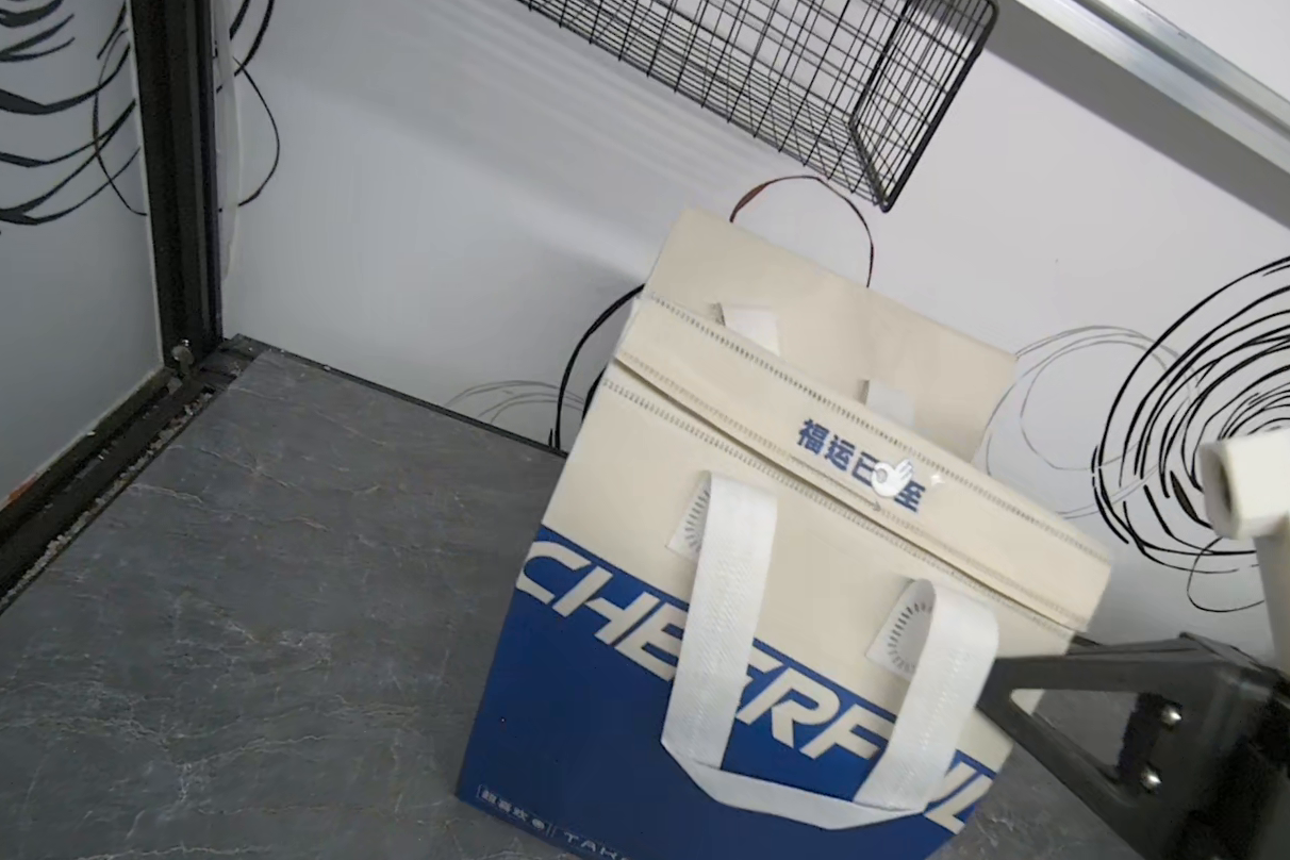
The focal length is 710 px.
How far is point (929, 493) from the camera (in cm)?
24.4
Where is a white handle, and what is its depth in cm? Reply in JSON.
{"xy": [740, 524], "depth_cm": 24.7}
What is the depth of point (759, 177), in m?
0.522
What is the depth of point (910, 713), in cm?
25.5
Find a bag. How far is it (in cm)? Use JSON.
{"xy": [782, 581], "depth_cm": 25.1}
